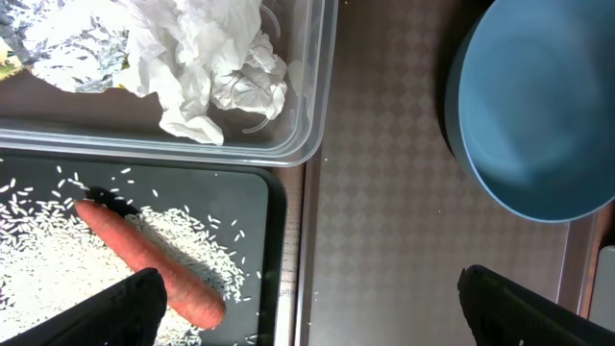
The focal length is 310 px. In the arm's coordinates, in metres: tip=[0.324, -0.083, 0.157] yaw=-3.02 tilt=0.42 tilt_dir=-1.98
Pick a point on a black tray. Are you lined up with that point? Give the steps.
Black tray: at (261, 207)
Where the gripper would land: (263, 195)
Gap right in the image ≈ -0.001 m
Gap up in the image ≈ -0.009 m
Image right, in the arm's axes = (cos(yaw), sin(yaw)) = (cos(-3.02), sin(-3.02)) = (-0.993, -0.121)
Image up, in the arm's axes = (-sin(yaw), cos(yaw)) = (0.121, -0.993)
Move = gap right × image right + gap up × image up = -0.001 × (-0.993, -0.121) + (-0.009) × (0.121, -0.993) = (0.000, 0.009) m
New position = tip + move = (0.324, -0.083) + (0.000, 0.009) = (0.324, -0.074) m
Distance to move = √(0.000² + 0.009²) = 0.009 m
Lined up (within 0.02 m)? 0.009 < 0.02, so yes
